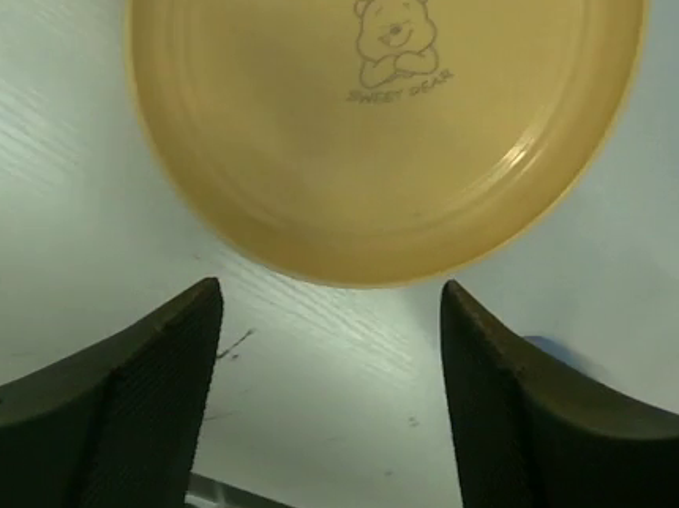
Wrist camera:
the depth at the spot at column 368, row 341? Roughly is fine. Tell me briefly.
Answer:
Roughly 32 cm from the viewpoint.
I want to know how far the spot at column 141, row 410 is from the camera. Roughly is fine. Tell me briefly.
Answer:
Roughly 10 cm.
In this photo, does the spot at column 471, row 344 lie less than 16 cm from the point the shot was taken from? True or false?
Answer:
true
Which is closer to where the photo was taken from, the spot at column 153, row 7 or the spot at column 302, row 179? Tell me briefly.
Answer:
The closer one is the spot at column 153, row 7.
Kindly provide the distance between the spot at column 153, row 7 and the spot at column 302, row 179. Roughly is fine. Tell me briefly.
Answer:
It's about 9 cm.
